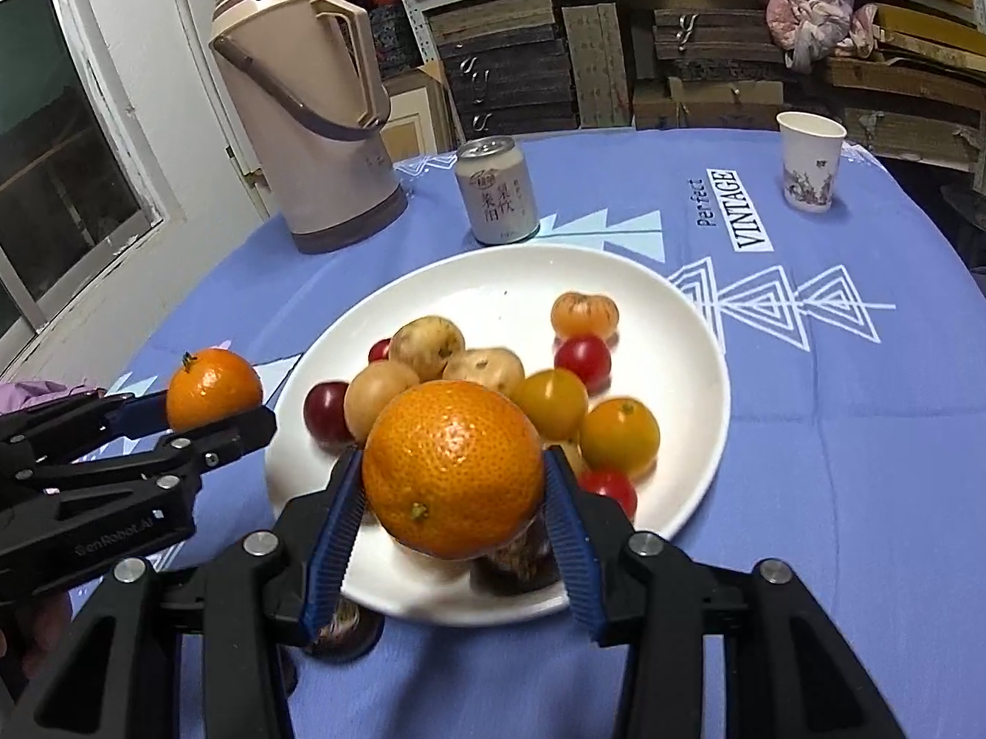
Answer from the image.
Given the paper cup seen at (x=812, y=141) and the orange seen at (x=452, y=470), return the one closer to the camera.
[1] the orange [2] the paper cup
1
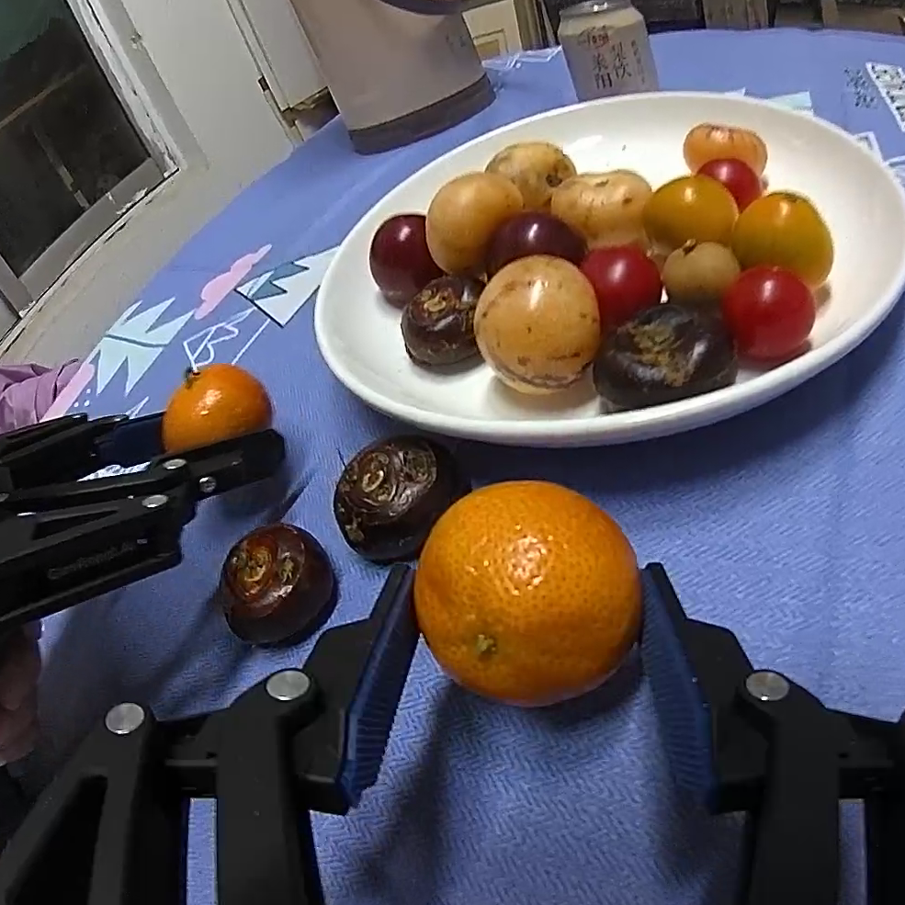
Given the drink can seen at (x=603, y=34) and the orange seen at (x=526, y=594), return the one closer to the camera.
[1] the orange [2] the drink can
1
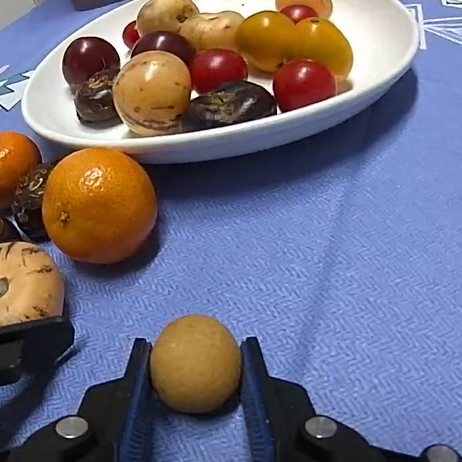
Given the white plate seen at (x=381, y=30) and the orange seen at (x=99, y=200), return the one closer to the camera.
[1] the white plate [2] the orange
2
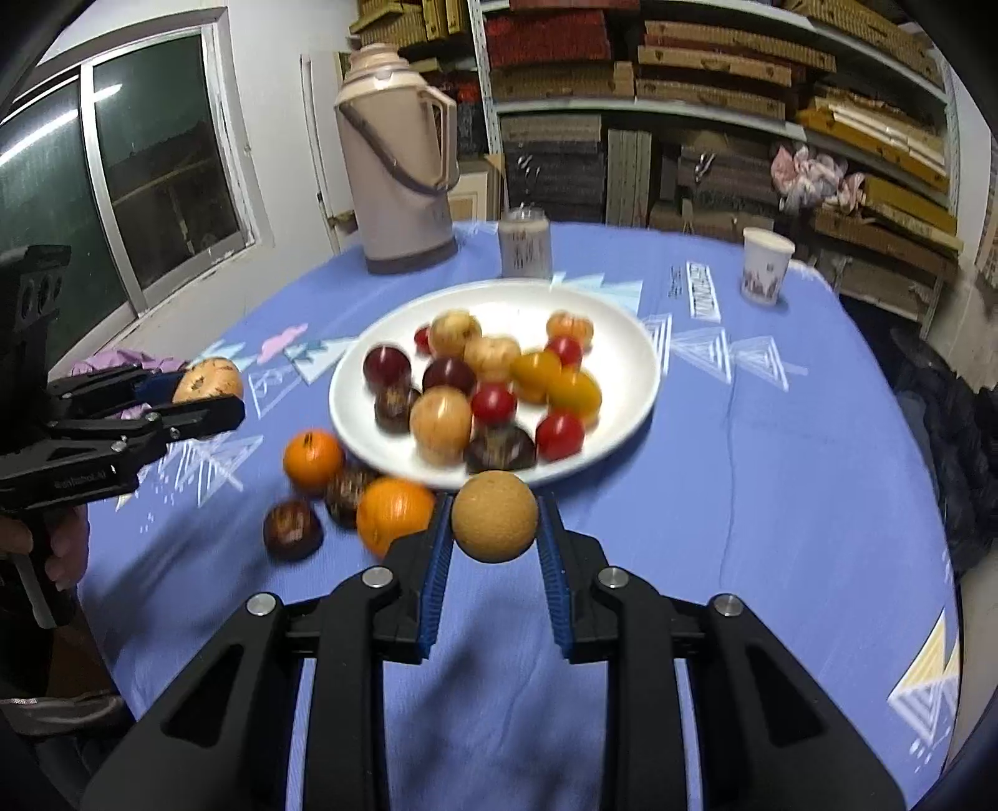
Given the orange seen at (x=393, y=508) and the small yellow fruit seen at (x=493, y=513), return the one closer to the camera.
[1] the small yellow fruit [2] the orange
1
